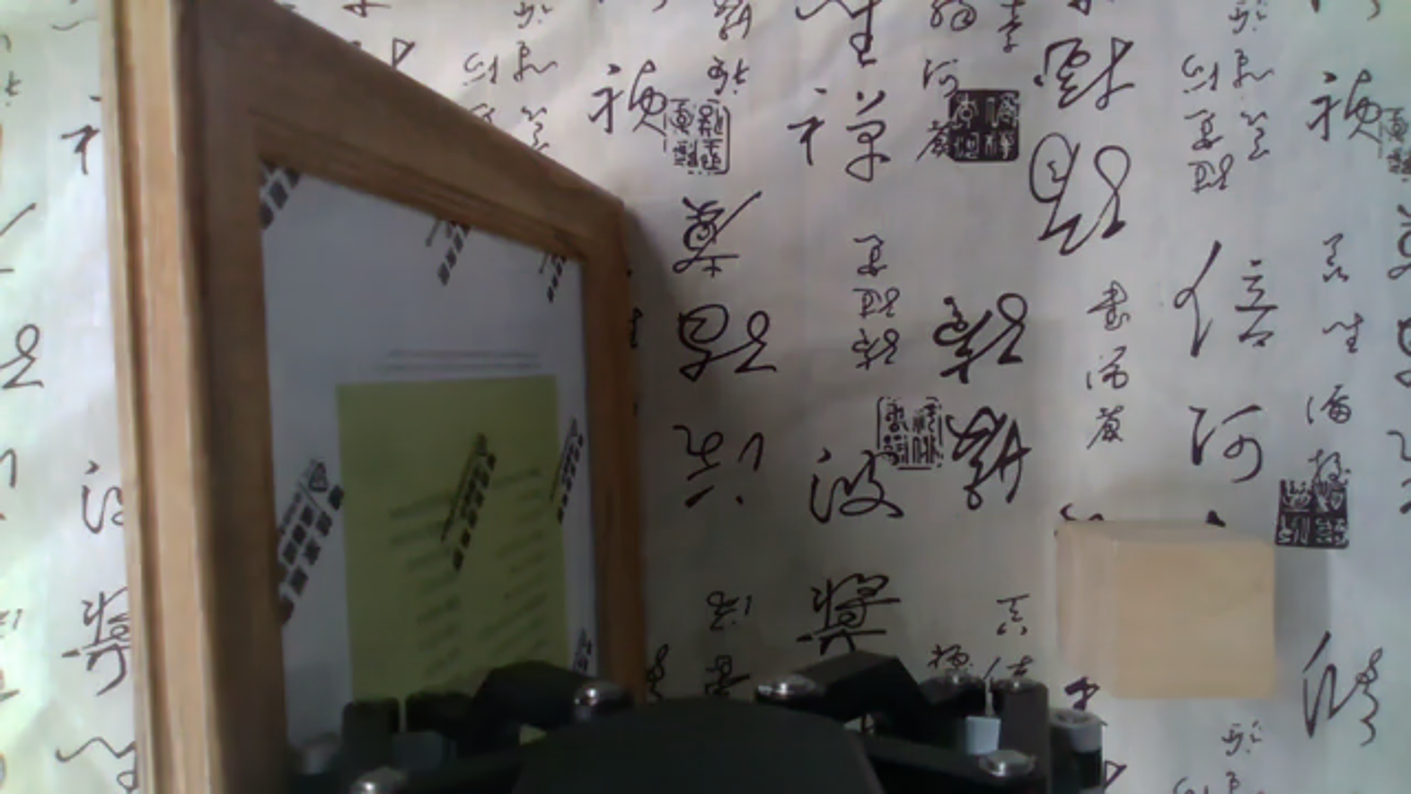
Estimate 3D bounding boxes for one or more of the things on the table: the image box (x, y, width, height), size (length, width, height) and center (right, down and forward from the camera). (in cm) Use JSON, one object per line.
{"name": "light wooden block", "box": [1056, 521, 221, 178], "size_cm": [6.4, 6.2, 5.6], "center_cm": [17.6, 7.9, 39.2]}

